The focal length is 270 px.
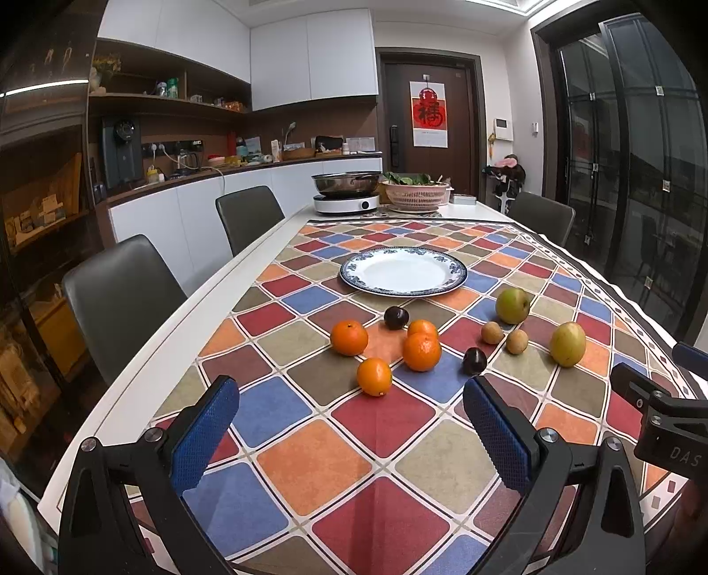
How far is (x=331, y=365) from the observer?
280 mm

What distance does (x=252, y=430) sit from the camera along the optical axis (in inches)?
8.12

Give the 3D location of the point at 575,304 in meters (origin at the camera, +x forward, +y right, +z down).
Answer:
(0.341, 0.376, 0.006)

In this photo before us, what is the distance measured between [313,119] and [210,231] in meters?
1.461

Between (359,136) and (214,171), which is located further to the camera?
(359,136)

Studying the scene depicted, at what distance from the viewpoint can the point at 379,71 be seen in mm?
1597

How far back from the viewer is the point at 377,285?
42.1 cm

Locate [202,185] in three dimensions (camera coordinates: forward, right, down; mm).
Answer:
(1103, -731, -565)

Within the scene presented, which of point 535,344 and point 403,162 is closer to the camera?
point 535,344

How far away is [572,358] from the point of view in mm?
217

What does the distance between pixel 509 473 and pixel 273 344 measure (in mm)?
291

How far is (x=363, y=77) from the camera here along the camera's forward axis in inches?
60.32

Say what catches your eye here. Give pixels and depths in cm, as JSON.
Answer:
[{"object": "green apple", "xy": [512, 305], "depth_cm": 29.6}, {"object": "yellow pear", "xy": [568, 344], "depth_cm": 22.0}, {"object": "pan", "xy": [347, 183], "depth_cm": 87.2}, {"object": "table", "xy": [212, 288], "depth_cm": 47.4}]

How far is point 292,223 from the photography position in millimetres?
896

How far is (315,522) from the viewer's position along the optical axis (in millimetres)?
136

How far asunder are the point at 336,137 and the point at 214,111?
103.0 cm

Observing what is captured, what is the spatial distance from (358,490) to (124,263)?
0.842 metres

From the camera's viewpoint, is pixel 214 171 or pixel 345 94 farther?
pixel 345 94
